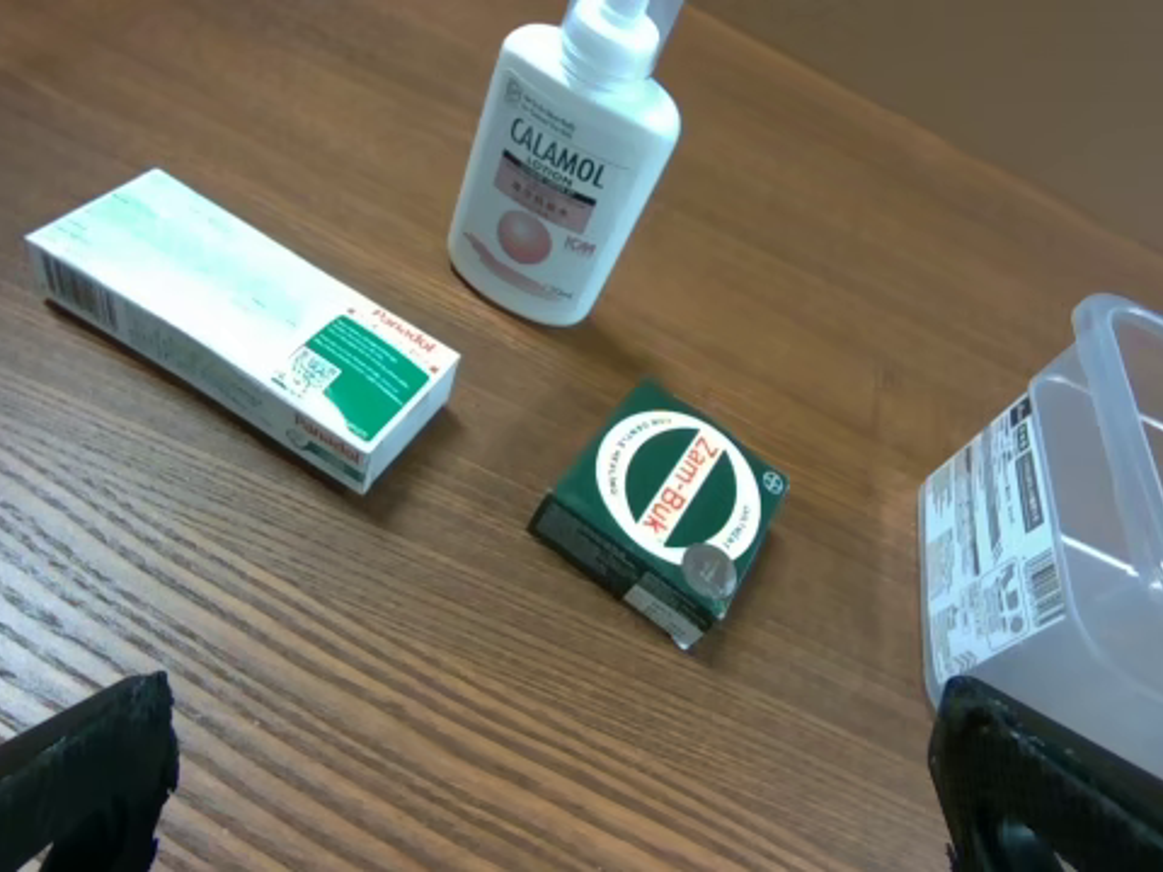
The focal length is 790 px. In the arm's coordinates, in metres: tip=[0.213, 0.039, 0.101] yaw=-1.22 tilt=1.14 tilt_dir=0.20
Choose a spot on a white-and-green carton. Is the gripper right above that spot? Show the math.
White-and-green carton: at (151, 262)
Where the gripper would land: (395, 868)
Error right in the image: about -0.097 m
Error up in the image: about 0.151 m
Image right, in the arm's axes = (cos(yaw), sin(yaw)) = (cos(-1.22), sin(-1.22)) = (0.344, -0.939)
Image up, in the arm's axes = (-sin(yaw), cos(yaw)) = (0.939, 0.344)
Move = error right * image right + error up * image up = -0.097 * (0.344, -0.939) + 0.151 * (0.939, 0.344) = (0.108, 0.143) m
Target = tip + move = (0.213, 0.039) + (0.108, 0.143) = (0.321, 0.182) m
Length of the move = sqrt(0.108^2 + 0.143^2) = 0.179 m
Lined up (within 0.02 m)? 0.179 >= 0.02, so no
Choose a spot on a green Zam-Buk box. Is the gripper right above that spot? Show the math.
Green Zam-Buk box: at (657, 512)
Where the gripper would land: (395, 868)
Error right in the image: about 0.062 m
Error up in the image: about 0.098 m
Image right, in the arm's axes = (cos(yaw), sin(yaw)) = (cos(-1.22), sin(-1.22)) = (0.344, -0.939)
Image up, in the arm's axes = (-sin(yaw), cos(yaw)) = (0.939, 0.344)
Move = error right * image right + error up * image up = 0.062 * (0.344, -0.939) + 0.098 * (0.939, 0.344) = (0.113, -0.025) m
Target = tip + move = (0.213, 0.039) + (0.113, -0.025) = (0.326, 0.014) m
Length of the move = sqrt(0.113^2 + (-0.025)^2) = 0.116 m
Lined up (within 0.02 m)? 0.116 >= 0.02, so no
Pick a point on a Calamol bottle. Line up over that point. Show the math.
Calamol bottle: at (582, 119)
Where the gripper would land: (395, 868)
Error right in the image: about 0.017 m
Error up in the image: about 0.192 m
Image right, in the arm's axes = (cos(yaw), sin(yaw)) = (cos(-1.22), sin(-1.22)) = (0.344, -0.939)
Image up, in the arm's axes = (-sin(yaw), cos(yaw)) = (0.939, 0.344)
Move = error right * image right + error up * image up = 0.017 * (0.344, -0.939) + 0.192 * (0.939, 0.344) = (0.186, 0.050) m
Target = tip + move = (0.213, 0.039) + (0.186, 0.050) = (0.399, 0.089) m
Length of the move = sqrt(0.186^2 + 0.050^2) = 0.193 m
Already lined up (within 0.02 m)? 0.193 >= 0.02, so no
